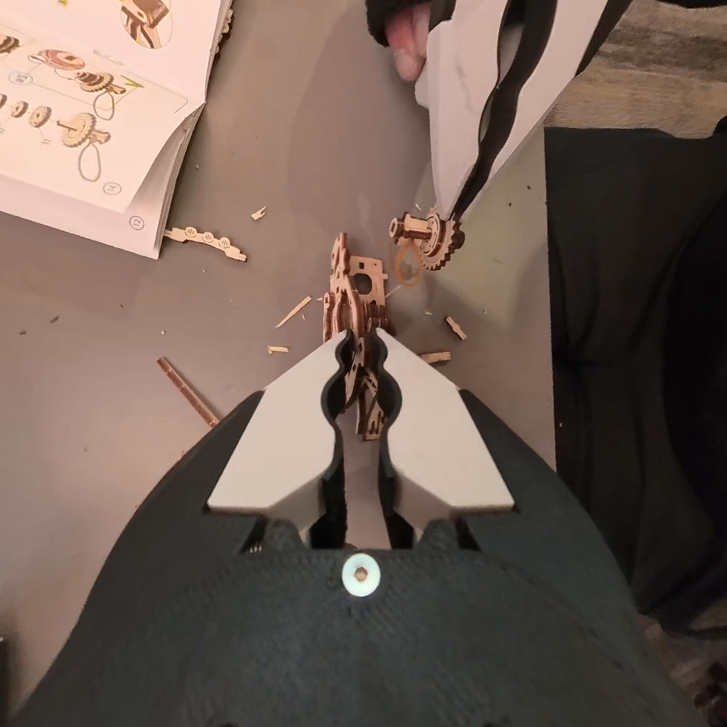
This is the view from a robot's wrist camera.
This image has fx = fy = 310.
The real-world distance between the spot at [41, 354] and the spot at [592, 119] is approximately 1.50 meters.
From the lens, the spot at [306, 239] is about 0.18 meters away.
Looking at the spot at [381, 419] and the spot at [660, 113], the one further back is the spot at [660, 113].
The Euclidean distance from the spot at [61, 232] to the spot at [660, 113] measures 1.72 meters.
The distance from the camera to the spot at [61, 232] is 0.15 meters.
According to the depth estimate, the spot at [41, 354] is 0.15 meters from the camera.
